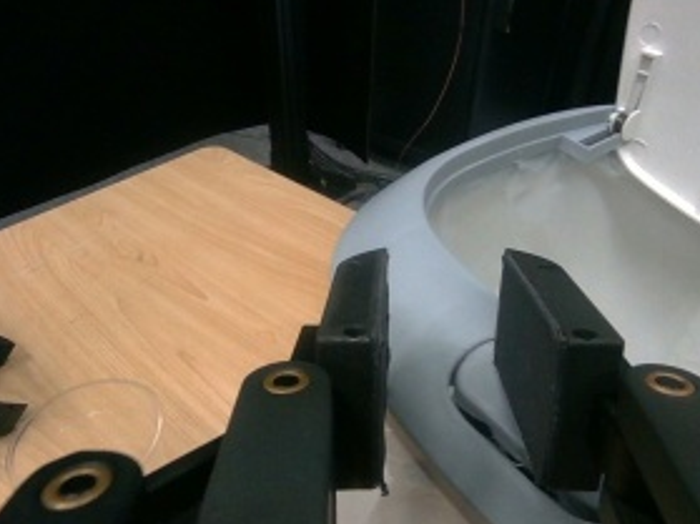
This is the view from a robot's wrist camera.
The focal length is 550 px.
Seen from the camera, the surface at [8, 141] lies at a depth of one hundred twenty-four centimetres.
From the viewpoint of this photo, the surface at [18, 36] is one hundred seventeen centimetres away.
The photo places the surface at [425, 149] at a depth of one hundred seventy centimetres.
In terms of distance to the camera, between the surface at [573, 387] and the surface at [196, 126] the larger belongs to the surface at [196, 126].
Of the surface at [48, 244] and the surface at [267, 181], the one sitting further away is the surface at [267, 181].
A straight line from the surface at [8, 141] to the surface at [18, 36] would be twenty-two centimetres long.
